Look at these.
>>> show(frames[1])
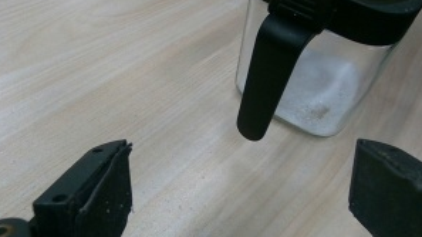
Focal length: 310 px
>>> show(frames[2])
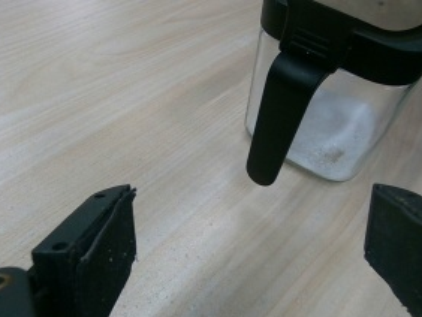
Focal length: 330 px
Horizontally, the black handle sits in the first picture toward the right.
